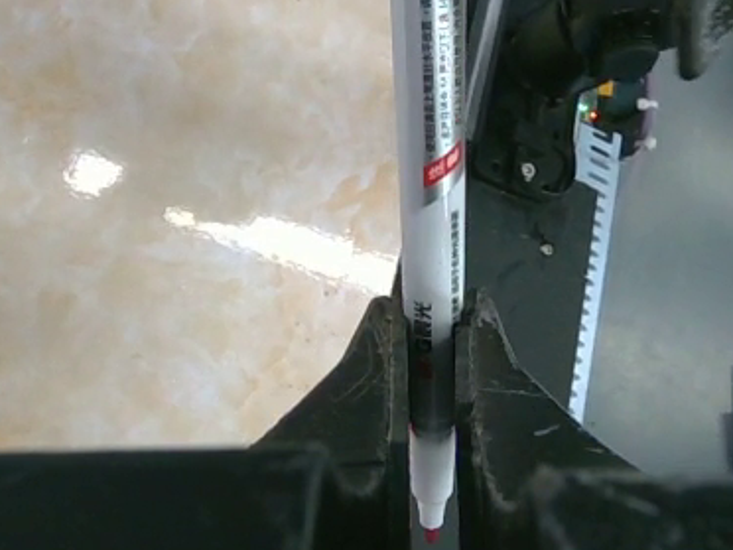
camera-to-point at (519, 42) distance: 19.4 inches
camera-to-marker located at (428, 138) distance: 4.3 inches
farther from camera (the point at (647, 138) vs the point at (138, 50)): the point at (647, 138)
